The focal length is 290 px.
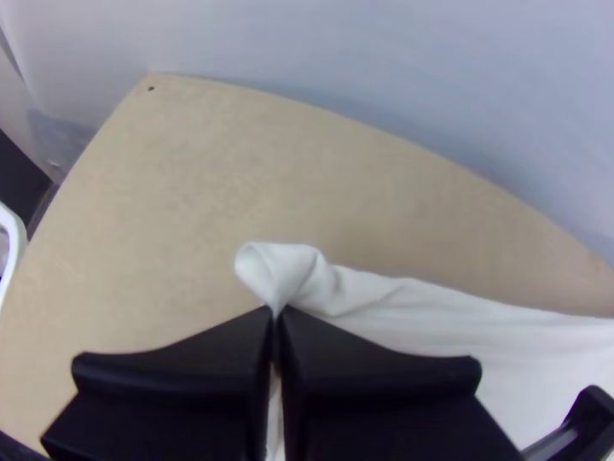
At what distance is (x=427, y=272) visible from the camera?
8.12 inches

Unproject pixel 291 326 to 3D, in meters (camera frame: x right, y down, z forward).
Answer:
(-0.004, 0.026, 0.078)

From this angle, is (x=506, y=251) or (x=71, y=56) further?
(x=71, y=56)

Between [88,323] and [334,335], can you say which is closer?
[334,335]

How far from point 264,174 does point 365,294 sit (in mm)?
126

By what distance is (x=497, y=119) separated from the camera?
0.21 m

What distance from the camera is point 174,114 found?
239 millimetres

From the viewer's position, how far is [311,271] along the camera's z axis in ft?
0.43

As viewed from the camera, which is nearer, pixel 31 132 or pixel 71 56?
pixel 71 56

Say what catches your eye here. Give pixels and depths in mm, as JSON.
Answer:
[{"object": "tuft", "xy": [273, 267], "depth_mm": 125}]

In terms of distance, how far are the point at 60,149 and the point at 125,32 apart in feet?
1.84

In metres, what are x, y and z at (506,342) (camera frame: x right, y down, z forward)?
(0.168, 0.090, 0.190)

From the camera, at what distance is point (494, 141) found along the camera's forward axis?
0.23 m

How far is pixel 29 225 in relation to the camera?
0.92m

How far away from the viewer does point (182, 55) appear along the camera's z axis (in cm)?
24.3

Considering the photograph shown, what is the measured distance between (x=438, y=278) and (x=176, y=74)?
0.32 meters

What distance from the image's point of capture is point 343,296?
0.447 ft

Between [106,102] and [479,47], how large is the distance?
0.46 metres
